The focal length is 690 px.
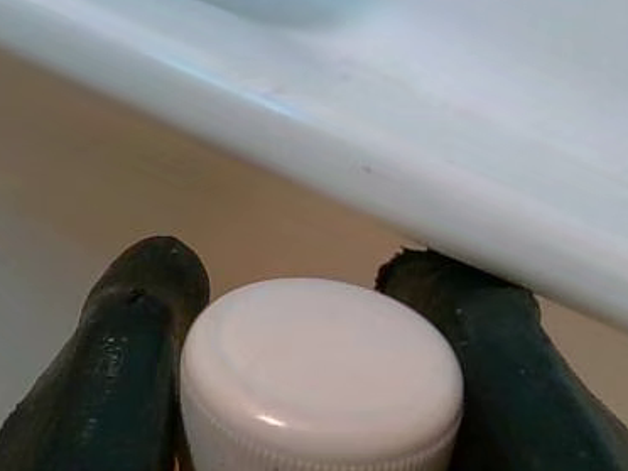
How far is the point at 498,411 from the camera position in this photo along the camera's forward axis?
6.6cm

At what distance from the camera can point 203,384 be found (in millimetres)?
64

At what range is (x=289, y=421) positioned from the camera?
0.061 metres

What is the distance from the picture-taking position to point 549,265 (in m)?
0.075

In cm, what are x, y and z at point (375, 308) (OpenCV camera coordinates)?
(0.6, 0.8, 7.5)

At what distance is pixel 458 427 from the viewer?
6.8cm

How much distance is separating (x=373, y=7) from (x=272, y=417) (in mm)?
96

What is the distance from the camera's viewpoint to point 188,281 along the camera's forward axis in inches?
3.24

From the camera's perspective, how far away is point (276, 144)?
0.071m

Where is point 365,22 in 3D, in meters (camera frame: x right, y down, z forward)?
(0.010, -0.041, 0.134)

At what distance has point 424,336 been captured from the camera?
0.072 meters

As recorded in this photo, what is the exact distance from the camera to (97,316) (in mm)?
72

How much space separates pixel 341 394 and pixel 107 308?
0.091 feet

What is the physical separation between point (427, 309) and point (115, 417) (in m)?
0.038

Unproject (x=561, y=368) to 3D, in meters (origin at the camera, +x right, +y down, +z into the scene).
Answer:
(0.024, 0.013, 0.071)

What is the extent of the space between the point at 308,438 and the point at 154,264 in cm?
3.2

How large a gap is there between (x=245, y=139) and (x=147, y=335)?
0.023 meters
